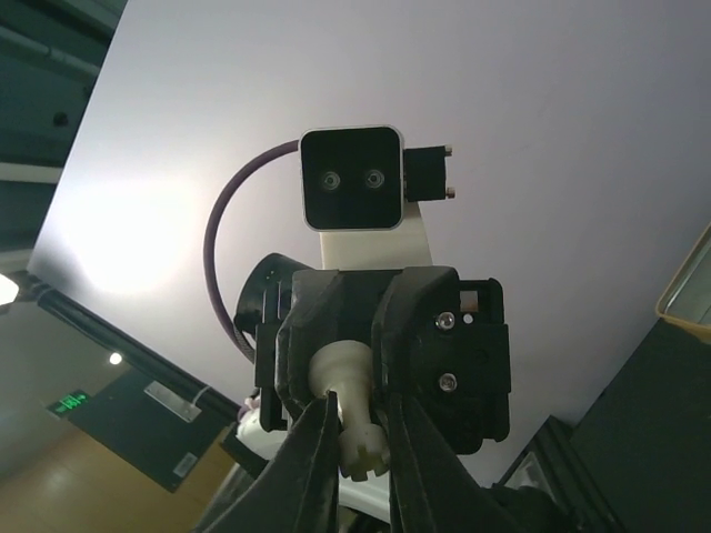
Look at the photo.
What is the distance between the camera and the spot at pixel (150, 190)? 77.6 centimetres
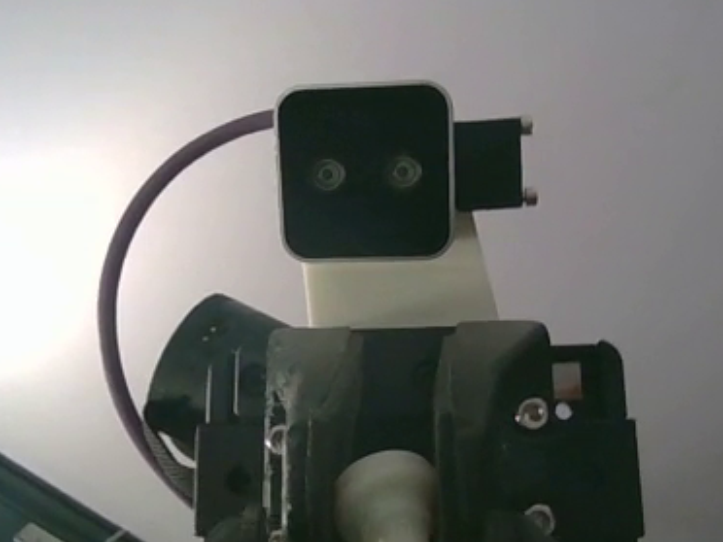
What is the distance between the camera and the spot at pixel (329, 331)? 16.2 centimetres
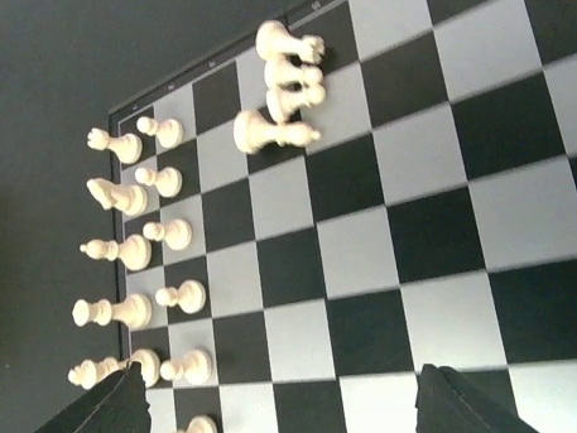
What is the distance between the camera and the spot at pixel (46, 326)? 34.6 centimetres
